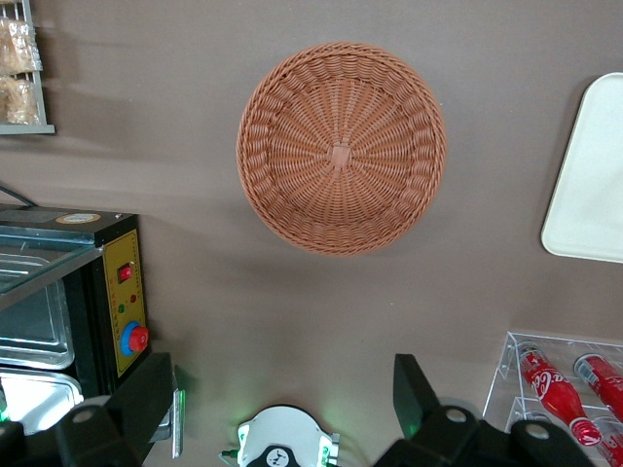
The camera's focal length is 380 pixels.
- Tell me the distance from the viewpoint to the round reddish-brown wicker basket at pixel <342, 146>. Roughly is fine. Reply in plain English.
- About 57 centimeters.
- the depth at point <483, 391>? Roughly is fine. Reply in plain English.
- It's 68 centimeters away.
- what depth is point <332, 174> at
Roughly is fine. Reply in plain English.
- I'd say 58 centimeters.
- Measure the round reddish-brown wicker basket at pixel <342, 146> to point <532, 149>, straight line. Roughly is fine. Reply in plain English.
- ~28 centimeters
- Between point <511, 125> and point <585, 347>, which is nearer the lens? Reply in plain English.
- Point <511, 125> sits closer.
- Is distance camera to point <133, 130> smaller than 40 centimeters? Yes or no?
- no
